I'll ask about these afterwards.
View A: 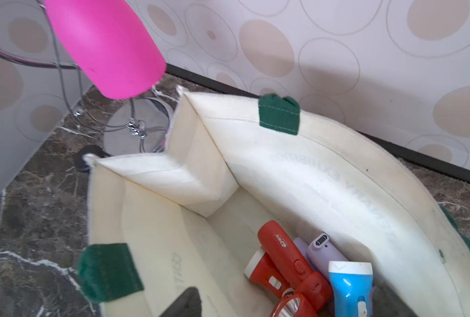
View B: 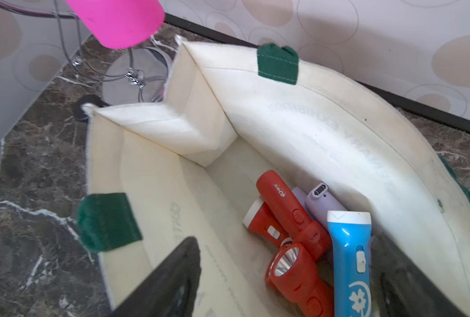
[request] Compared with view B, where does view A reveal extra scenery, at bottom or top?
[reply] top
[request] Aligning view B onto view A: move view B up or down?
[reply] down
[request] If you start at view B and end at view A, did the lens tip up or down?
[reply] up
